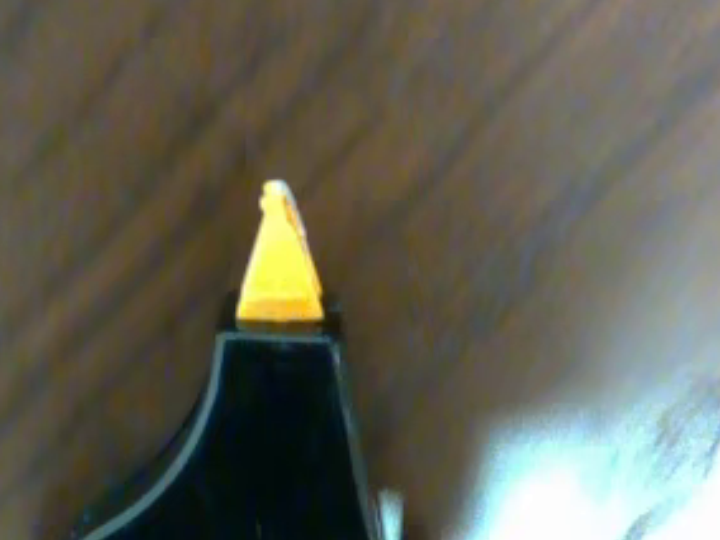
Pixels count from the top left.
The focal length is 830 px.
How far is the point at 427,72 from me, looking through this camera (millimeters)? Maybe 79 millimeters.
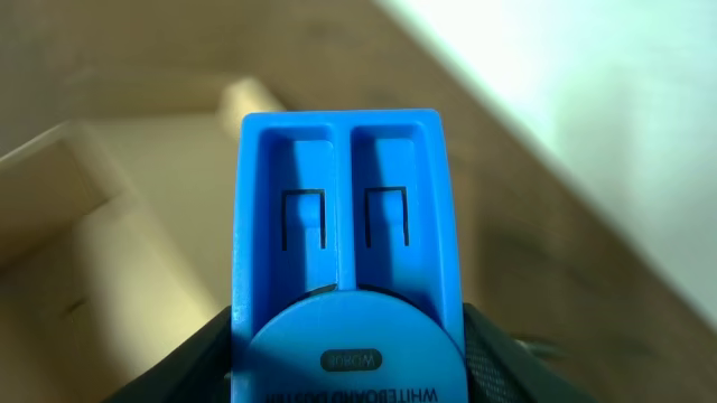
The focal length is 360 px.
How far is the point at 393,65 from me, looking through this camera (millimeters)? Maybe 413 millimeters.
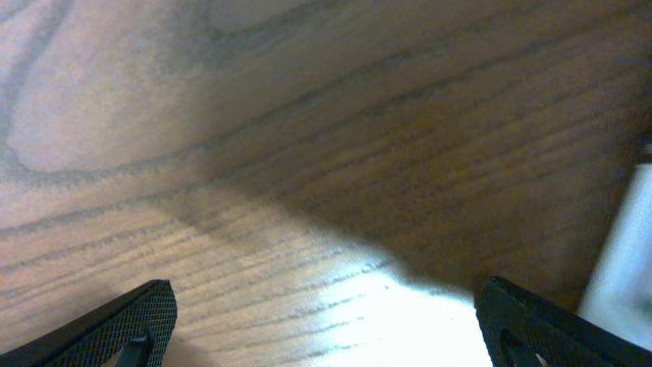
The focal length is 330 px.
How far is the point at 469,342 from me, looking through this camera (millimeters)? Maybe 100 millimeters.
